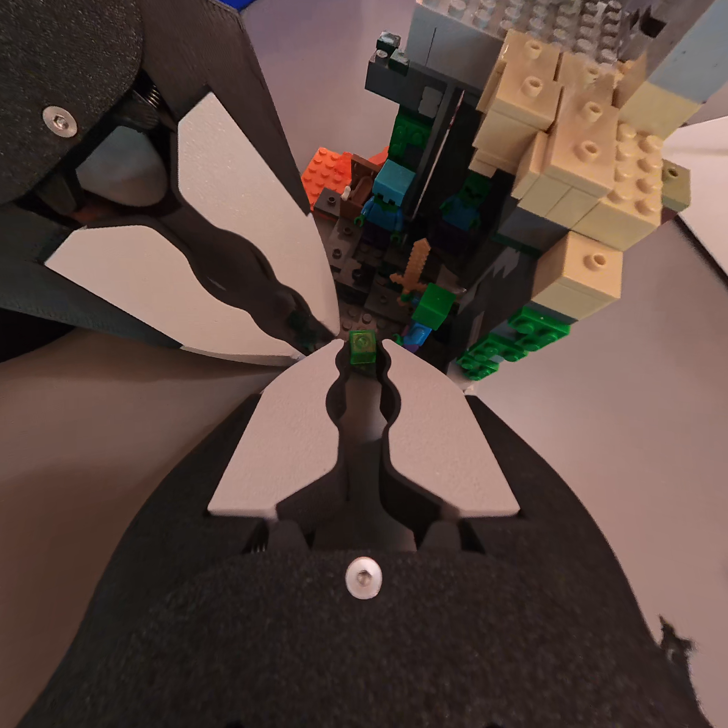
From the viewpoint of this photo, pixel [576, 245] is 0.083 m away.
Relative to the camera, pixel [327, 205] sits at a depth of 0.175 m.
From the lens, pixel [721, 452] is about 0.170 m away.
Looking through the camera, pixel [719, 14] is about 0.062 m away.
